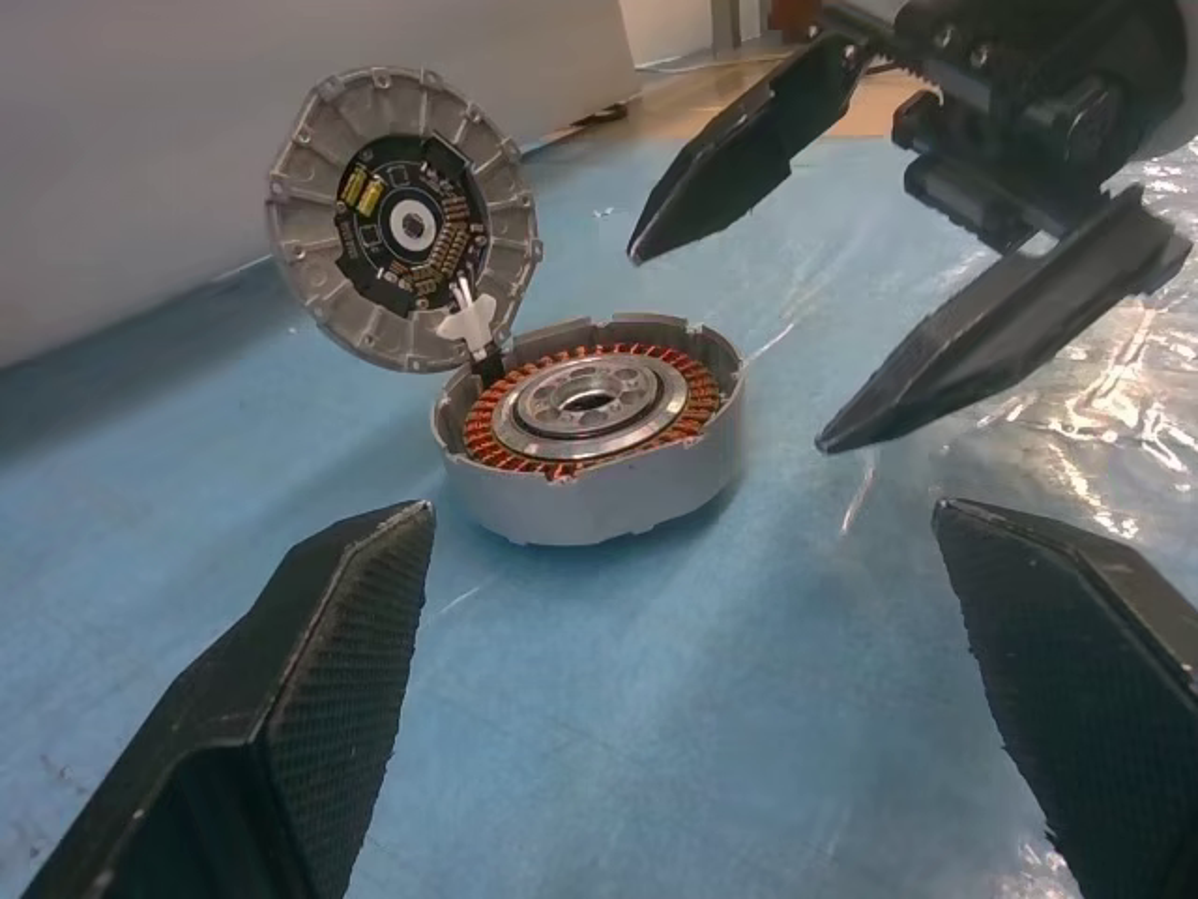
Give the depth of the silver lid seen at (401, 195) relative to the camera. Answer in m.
~0.228 metres
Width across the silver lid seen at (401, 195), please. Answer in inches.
~3.4 inches
